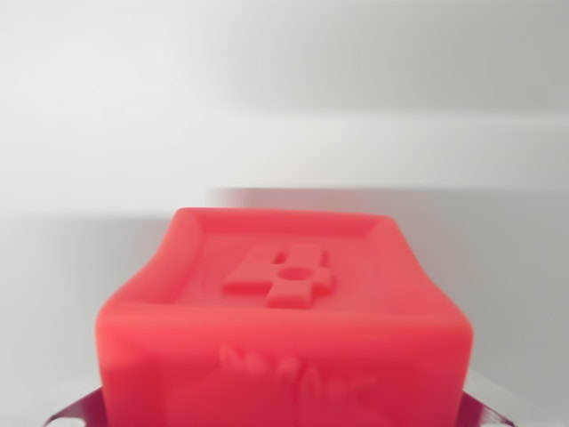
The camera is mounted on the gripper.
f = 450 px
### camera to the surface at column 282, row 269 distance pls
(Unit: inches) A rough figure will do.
3 inches.

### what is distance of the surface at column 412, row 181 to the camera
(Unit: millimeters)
126 millimeters.

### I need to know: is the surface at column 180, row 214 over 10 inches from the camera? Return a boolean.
False

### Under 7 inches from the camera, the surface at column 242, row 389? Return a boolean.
True

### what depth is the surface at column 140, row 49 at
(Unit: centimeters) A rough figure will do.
12 centimeters.

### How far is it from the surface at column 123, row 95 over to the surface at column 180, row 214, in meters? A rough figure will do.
0.04 meters.

